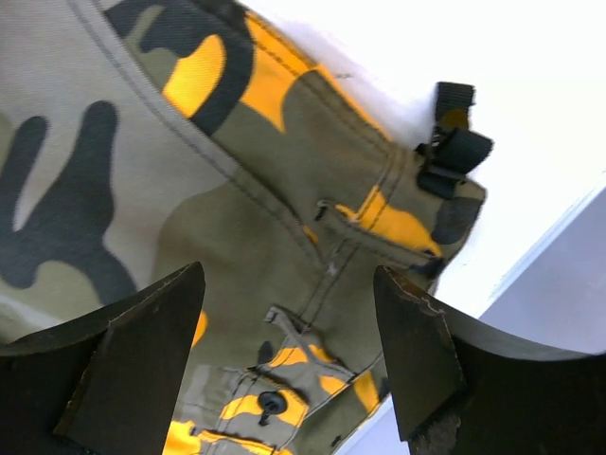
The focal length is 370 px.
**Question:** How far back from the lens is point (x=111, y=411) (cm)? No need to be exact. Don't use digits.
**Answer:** Eight centimetres.

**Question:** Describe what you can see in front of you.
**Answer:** A camouflage-patterned fabric item in olive, grey, black and orange-yellow lies on a white surface. It has stitched seams, narrow fabric strips and a black strap at one corner. My two dark gripper fingers show at the bottom of the view.

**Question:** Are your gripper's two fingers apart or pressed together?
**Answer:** The two fingers are apart.

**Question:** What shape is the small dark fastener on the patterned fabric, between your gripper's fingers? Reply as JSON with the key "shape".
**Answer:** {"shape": "round"}

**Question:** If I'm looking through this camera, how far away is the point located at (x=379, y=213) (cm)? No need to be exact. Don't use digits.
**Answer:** Sixteen centimetres.

